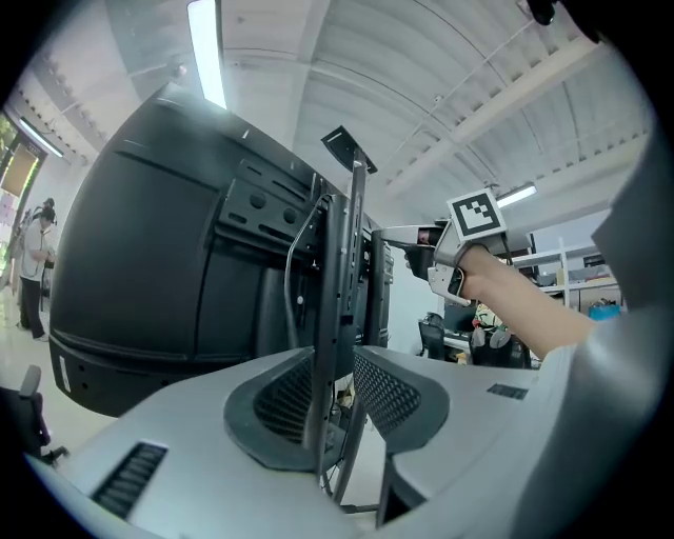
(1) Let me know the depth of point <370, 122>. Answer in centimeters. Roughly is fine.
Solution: 131
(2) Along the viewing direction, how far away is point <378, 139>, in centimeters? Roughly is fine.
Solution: 151
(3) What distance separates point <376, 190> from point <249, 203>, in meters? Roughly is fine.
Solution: 2.50
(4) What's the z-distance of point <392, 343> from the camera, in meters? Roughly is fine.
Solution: 2.07
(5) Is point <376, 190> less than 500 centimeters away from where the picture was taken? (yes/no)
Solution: yes
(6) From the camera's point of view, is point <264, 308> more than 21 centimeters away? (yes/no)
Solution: yes
